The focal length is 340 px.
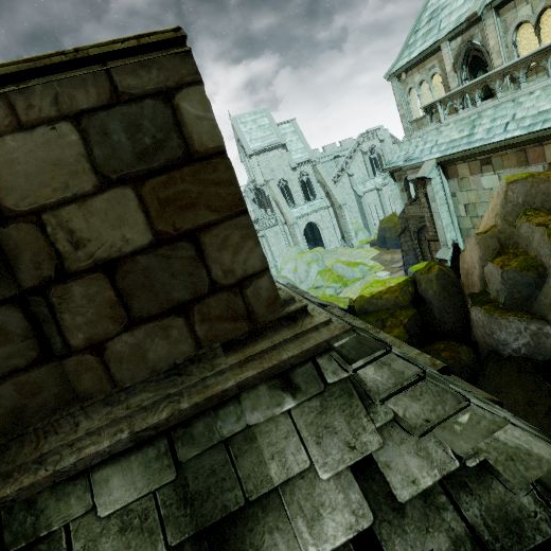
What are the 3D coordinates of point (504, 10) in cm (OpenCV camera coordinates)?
(975, -1129, 1351)

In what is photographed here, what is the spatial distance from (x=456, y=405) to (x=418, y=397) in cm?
22

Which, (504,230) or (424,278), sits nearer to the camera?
(504,230)

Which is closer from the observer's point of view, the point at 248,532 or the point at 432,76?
the point at 248,532

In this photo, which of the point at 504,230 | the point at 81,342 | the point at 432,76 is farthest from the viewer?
the point at 432,76

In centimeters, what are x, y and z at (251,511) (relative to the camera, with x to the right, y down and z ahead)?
(-12, 122, 185)

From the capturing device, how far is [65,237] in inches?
75.3

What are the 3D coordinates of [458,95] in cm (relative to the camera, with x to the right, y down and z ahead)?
(825, -813, 1463)

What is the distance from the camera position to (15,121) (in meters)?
1.76

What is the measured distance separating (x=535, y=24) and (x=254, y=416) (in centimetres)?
1856

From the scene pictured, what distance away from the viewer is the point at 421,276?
13937 mm

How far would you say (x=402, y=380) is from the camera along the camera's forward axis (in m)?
2.10

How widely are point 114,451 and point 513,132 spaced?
15150 millimetres

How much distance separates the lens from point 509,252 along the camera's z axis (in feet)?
35.2

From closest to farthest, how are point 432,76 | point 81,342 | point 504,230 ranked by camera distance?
1. point 81,342
2. point 504,230
3. point 432,76

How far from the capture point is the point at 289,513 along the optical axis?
1.85 metres

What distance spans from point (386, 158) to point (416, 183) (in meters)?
34.1

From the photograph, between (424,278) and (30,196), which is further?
(424,278)

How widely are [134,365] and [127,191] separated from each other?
41.1 inches

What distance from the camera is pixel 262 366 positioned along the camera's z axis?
2138mm

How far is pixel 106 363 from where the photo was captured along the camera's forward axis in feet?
6.81

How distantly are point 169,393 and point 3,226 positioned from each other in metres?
1.30

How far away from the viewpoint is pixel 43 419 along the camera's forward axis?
6.69ft
